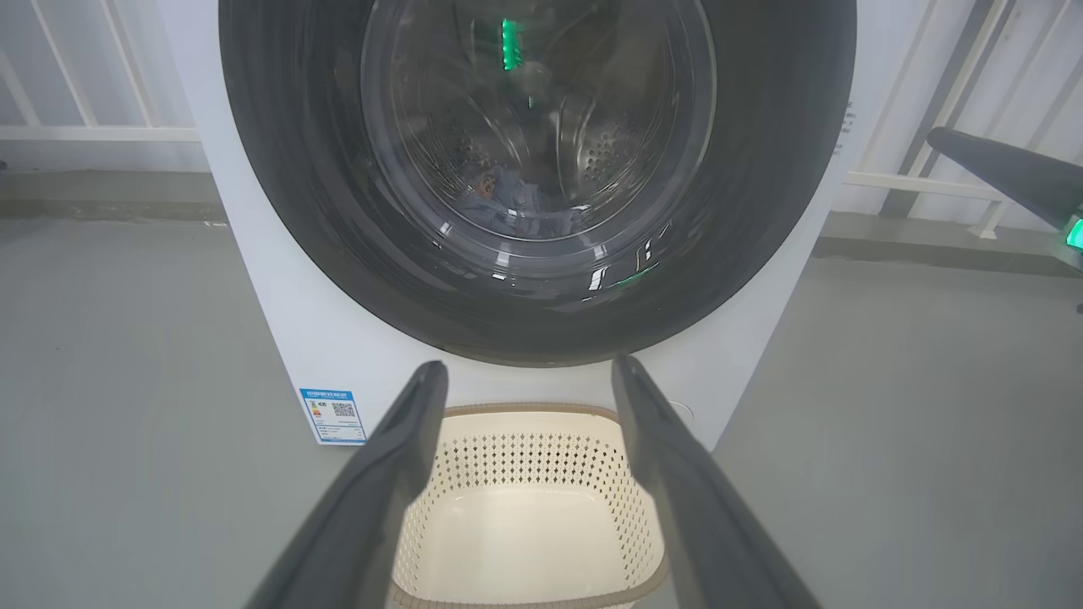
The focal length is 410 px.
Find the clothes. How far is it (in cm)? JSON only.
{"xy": [516, 207], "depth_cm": 42.4}
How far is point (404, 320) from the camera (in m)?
0.405
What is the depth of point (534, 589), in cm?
44.6
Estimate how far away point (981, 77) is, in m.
1.078
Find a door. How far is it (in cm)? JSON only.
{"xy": [296, 212], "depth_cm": 34.6}
